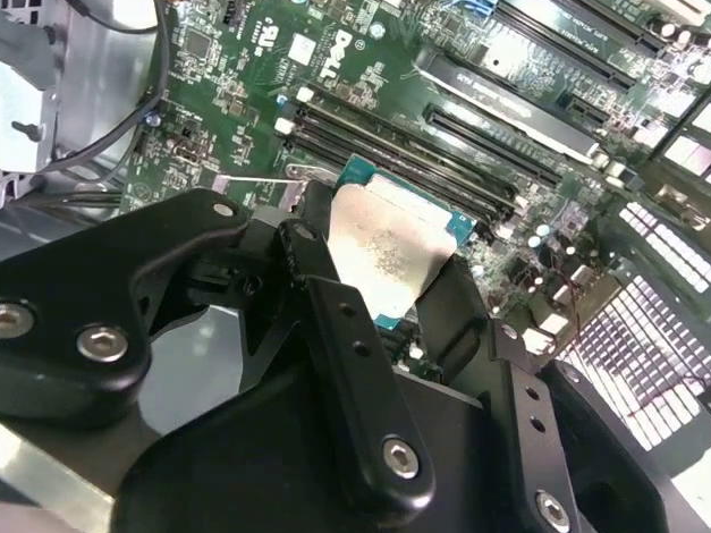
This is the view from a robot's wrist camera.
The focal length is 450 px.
**Question:** Which is further off, the cpu at 383,248 or point 445,464?
**Answer:** The cpu at 383,248

**Question:** Which is further off, point 362,380 or point 304,252?
**Answer:** Point 304,252

**Question:** Which is further off, point 179,295 or point 26,117?
**Answer:** Point 26,117

**Question:** How far into the scene is point 528,476, counting from the camera?
**Answer:** ~7.1 cm

**Question:** What is the depth value of point 453,416?
**Answer:** ~8.6 cm

